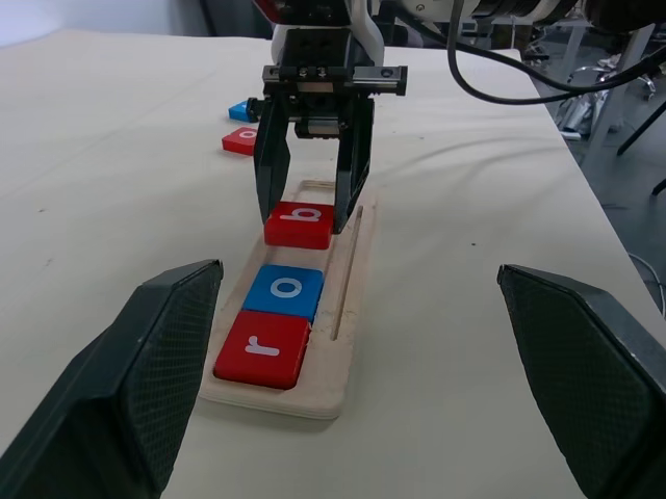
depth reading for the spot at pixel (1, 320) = 19.3 centimeters
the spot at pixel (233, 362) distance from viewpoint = 16.4 centimeters
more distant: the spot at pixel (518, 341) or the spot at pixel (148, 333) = the spot at pixel (518, 341)
